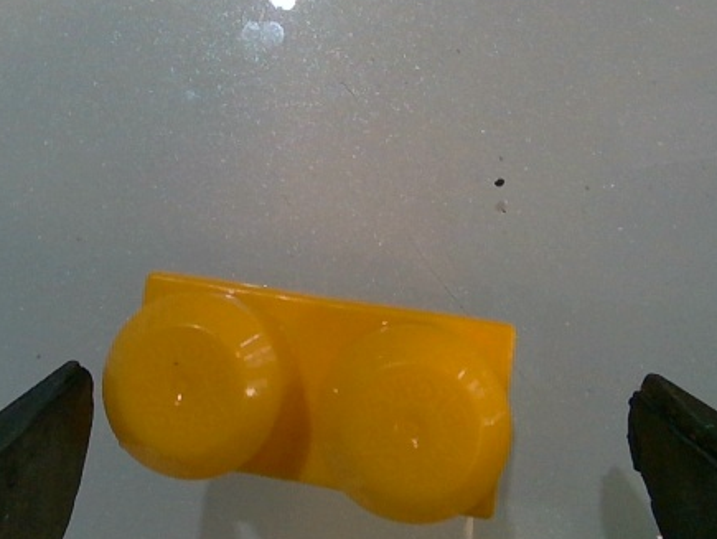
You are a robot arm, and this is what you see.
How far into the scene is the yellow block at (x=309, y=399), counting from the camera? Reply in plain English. The estimated depth of the yellow block at (x=309, y=399) from the camera is 0.101 m.
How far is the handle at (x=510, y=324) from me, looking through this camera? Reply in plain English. I can't tell, because I don't see any handle.
